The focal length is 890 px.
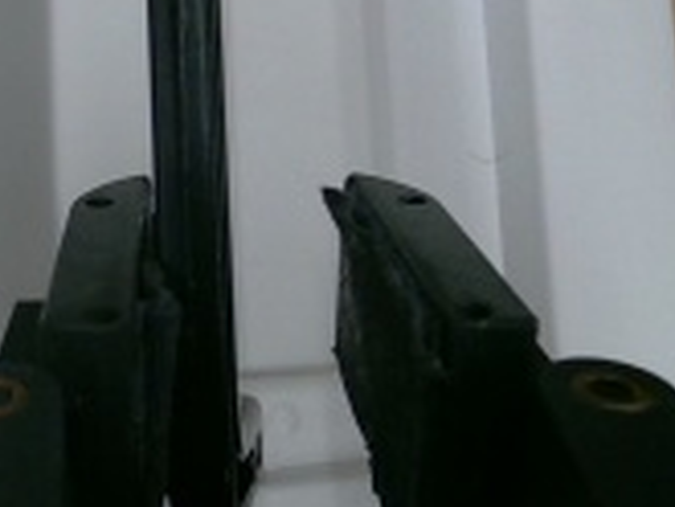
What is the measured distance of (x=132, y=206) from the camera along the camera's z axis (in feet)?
0.32

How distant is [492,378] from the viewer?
79 mm

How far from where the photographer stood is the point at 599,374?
0.254 feet

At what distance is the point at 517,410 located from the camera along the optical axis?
80 mm

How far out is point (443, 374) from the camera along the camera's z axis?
0.08m

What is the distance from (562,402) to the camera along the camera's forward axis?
7.4cm

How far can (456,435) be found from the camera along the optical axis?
0.264 feet

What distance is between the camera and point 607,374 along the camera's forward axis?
78 mm

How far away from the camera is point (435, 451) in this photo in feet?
0.27
